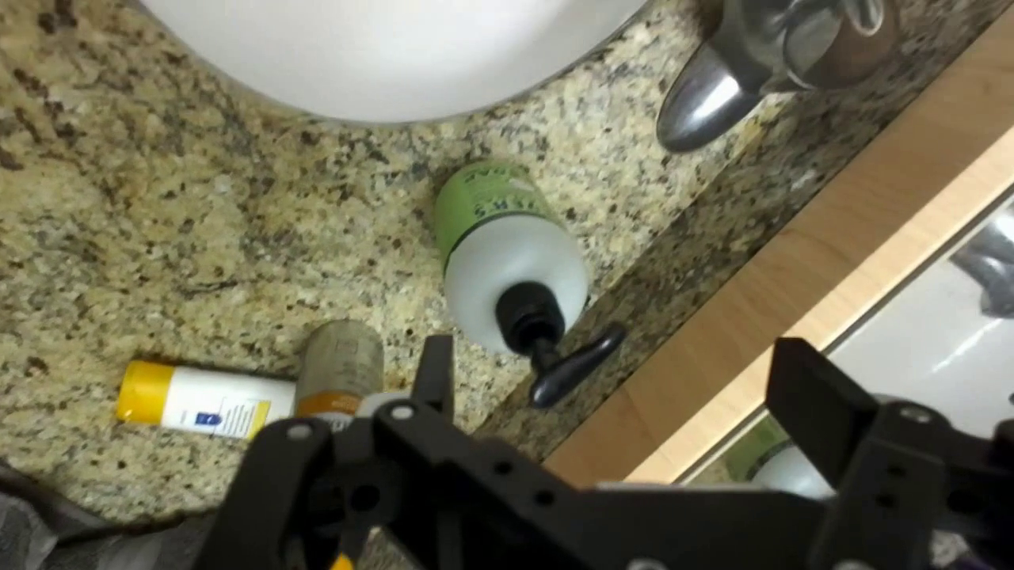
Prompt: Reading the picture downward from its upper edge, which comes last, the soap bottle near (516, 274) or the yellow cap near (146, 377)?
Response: the yellow cap

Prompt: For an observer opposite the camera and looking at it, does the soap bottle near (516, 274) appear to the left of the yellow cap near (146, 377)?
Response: yes

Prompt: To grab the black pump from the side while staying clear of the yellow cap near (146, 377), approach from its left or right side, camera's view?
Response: right

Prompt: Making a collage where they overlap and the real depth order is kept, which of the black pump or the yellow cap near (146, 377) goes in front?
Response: the black pump

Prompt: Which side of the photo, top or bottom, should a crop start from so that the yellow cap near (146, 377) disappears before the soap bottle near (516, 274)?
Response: bottom

